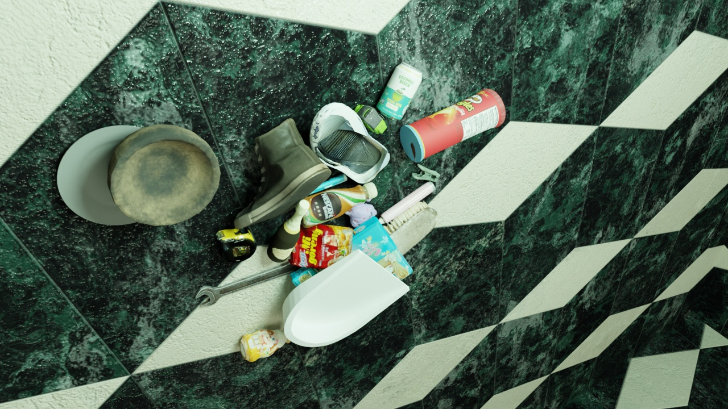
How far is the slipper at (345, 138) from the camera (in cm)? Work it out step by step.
Edges: (317, 111), (374, 178)
True size parallel to the image plane: about 16.6 cm
Apparent size = sqrt((374 - 317)^2 + (178 - 111)^2) = 88 px
Focal length: about 520 px
Distance = focal length * true size / apparent size = 520 * 16.6 / 88 = 98.1 cm
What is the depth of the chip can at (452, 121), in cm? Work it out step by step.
Edges: (403, 147), (503, 102)
True size parallel to the image plane: about 23.2 cm
Apparent size = sqrt((503 - 403)^2 + (147 - 102)^2) = 110 px
Distance = focal length * true size / apparent size = 520 * 23.2 / 110 = 109.7 cm
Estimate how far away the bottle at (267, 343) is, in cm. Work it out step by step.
Edges: (240, 351), (285, 336)
True size parallel to the image plane: about 10.7 cm
Apparent size = sqrt((285 - 240)^2 + (351 - 336)^2) = 47 px
Distance = focal length * true size / apparent size = 520 * 10.7 / 47 = 118.4 cm
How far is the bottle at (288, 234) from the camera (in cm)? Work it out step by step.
Edges: (306, 200), (273, 261)
True size parallel to the image plane: about 13.3 cm
Apparent size = sqrt((306 - 273)^2 + (261 - 200)^2) = 69 px
Distance = focal length * true size / apparent size = 520 * 13.3 / 69 = 100.2 cm
